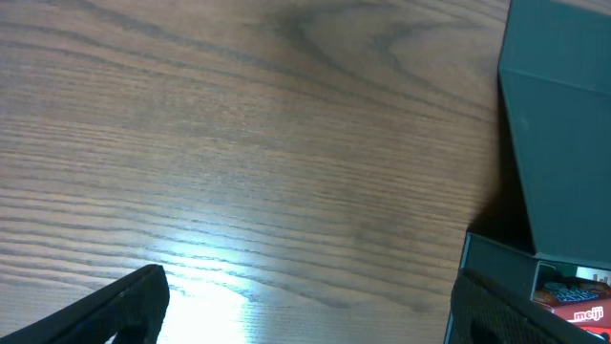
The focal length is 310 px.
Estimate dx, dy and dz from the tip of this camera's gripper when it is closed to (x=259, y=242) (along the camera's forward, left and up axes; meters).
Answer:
(0.190, 0.044, -0.030)

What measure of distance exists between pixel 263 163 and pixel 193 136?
66 millimetres

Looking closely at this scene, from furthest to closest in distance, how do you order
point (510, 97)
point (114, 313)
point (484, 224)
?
point (484, 224) → point (510, 97) → point (114, 313)

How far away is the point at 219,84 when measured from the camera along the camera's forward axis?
274 millimetres

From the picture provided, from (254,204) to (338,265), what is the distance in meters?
0.098

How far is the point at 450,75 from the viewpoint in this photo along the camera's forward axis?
0.981 feet

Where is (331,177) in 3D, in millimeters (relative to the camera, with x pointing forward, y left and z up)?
(290, -22, -4)

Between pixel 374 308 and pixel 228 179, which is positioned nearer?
pixel 228 179

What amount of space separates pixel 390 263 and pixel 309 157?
0.131 m

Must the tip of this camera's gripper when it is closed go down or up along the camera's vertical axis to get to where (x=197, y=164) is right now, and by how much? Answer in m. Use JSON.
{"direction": "up", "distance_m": 0.040}

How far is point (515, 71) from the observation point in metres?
0.305

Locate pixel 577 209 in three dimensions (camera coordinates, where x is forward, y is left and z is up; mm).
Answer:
(252, -221, -31)

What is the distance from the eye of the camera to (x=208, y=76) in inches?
10.71

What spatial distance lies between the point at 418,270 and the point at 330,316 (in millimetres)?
97

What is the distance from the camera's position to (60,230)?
0.264m

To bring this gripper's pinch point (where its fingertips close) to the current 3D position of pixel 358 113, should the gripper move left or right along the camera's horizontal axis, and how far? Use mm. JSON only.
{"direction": "right", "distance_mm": 48}

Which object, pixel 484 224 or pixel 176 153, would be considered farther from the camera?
pixel 484 224

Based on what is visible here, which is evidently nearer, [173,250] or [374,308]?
[173,250]

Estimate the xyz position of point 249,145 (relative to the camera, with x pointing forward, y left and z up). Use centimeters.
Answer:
(28.0, 5.2, 2.4)

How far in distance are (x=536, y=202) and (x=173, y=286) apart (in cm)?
31.7

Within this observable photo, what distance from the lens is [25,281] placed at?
0.862 ft

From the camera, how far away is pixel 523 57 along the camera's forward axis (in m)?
0.306

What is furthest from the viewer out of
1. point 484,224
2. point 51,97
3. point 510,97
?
point 484,224

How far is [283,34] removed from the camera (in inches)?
10.94

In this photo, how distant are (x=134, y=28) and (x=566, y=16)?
0.414 metres

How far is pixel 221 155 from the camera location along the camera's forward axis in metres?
0.277

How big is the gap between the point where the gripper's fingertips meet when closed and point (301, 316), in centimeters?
22.4
